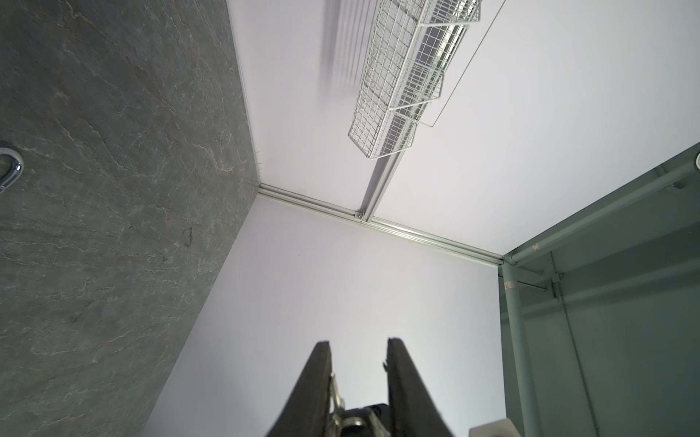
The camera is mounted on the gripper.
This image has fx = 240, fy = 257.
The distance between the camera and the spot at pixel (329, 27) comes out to 18.2 inches.
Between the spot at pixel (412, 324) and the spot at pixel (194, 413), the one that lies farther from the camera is the spot at pixel (412, 324).
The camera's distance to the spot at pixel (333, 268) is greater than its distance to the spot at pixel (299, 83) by 10.4 inches.
